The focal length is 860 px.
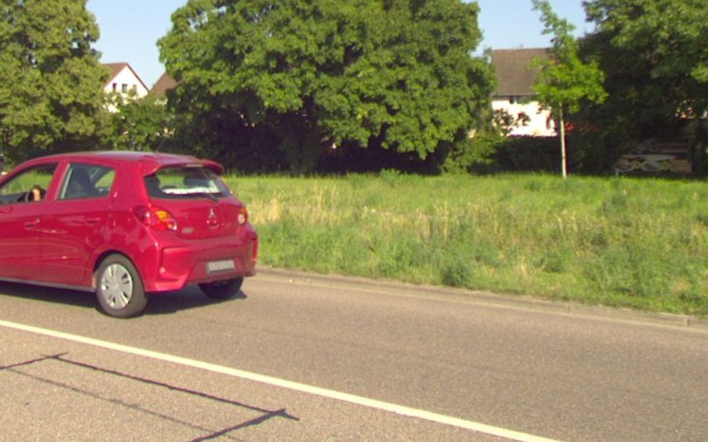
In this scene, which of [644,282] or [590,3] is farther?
[590,3]

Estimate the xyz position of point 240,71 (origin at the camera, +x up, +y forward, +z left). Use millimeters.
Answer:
(6182, 36430, 4841)

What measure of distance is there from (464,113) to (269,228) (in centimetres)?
3244

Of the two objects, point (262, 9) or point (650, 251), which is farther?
point (262, 9)

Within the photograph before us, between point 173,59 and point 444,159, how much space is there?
15.6 meters

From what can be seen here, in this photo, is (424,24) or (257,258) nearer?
(257,258)

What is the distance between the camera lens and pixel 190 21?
41.7 metres

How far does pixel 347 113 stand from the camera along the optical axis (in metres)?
36.2

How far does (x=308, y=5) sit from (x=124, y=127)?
2060 centimetres

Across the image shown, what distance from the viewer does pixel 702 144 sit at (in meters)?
45.9

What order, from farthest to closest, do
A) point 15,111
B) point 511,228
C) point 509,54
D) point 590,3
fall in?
point 509,54
point 15,111
point 590,3
point 511,228

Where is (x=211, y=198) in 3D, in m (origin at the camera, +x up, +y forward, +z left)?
(0.17, 7.03, 1.17)

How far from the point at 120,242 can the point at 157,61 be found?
3314cm

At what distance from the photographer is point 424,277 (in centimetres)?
960

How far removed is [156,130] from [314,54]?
1921 cm

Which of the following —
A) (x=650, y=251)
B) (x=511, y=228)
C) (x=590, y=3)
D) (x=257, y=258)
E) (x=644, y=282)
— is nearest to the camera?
(x=257, y=258)

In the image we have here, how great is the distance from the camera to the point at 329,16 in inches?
1376

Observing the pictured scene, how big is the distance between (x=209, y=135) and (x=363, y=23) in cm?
1708

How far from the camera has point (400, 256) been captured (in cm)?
1012

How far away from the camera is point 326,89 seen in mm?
35916

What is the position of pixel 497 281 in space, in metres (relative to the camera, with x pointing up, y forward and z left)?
(-0.59, 9.37, -1.43)

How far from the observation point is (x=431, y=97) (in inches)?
1487

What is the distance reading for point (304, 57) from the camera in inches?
1384
